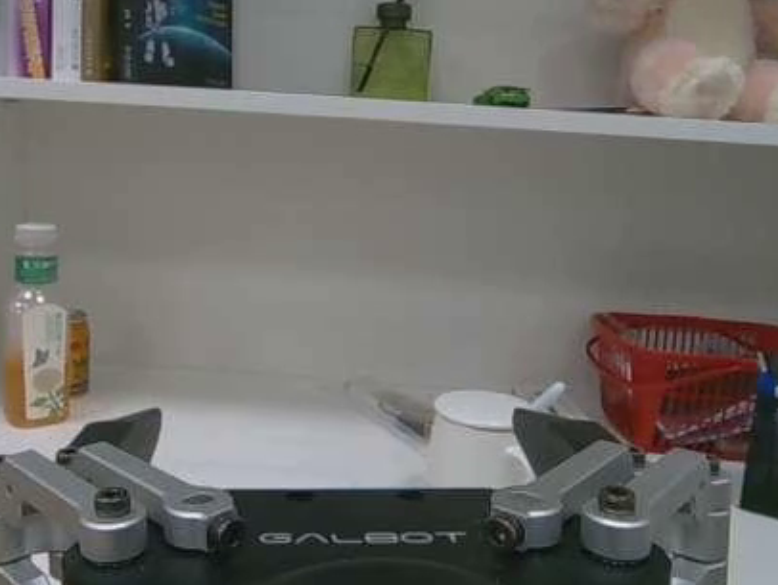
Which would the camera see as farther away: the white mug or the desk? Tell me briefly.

I'd go with the desk.

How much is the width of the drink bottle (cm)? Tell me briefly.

I'd estimate 5.6 cm.

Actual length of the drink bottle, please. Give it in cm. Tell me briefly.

19.7 cm, roughly.

